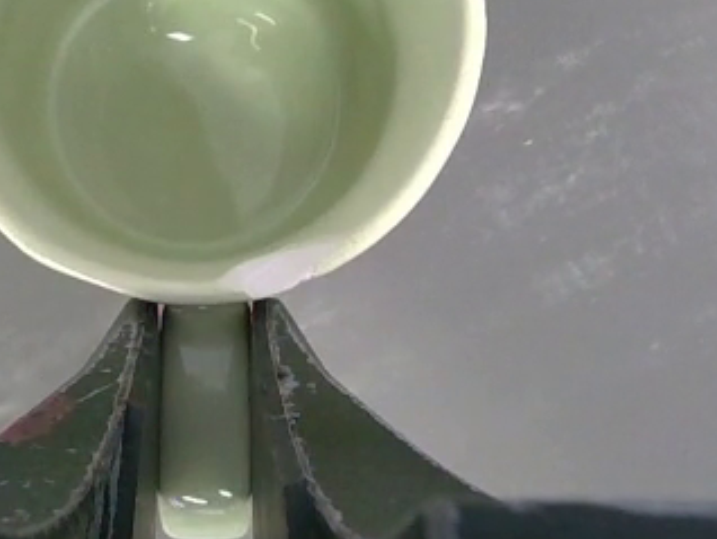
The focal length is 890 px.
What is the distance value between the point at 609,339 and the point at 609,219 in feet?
0.12

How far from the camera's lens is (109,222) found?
0.16 meters

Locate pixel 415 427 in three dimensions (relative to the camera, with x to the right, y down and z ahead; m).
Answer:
(0.017, 0.048, 0.280)

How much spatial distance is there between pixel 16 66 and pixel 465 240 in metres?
0.15

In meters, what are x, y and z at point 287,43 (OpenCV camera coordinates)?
(-0.013, -0.042, 0.161)

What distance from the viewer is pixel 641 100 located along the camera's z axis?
0.26 metres

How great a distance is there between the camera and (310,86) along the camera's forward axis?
16.2 centimetres

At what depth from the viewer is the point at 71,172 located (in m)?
0.16

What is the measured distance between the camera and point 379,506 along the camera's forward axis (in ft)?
0.23

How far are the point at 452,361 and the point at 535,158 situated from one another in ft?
0.21

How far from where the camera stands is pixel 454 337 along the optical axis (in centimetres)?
27.4

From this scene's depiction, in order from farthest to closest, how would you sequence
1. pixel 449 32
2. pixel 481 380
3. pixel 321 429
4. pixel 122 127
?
pixel 481 380, pixel 122 127, pixel 449 32, pixel 321 429

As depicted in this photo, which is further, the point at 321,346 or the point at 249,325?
the point at 321,346

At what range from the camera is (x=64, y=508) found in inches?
2.56

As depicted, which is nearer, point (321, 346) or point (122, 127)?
point (122, 127)

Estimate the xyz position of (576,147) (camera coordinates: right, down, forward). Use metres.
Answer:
(0.062, -0.035, 0.262)

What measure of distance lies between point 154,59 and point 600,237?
0.15 m

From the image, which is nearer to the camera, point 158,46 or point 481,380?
point 158,46

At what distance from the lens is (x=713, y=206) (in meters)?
0.27

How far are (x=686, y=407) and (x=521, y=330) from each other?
53 mm

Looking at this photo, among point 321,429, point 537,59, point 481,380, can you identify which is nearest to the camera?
point 321,429

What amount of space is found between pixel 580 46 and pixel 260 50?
126 millimetres

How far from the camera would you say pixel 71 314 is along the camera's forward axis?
271mm
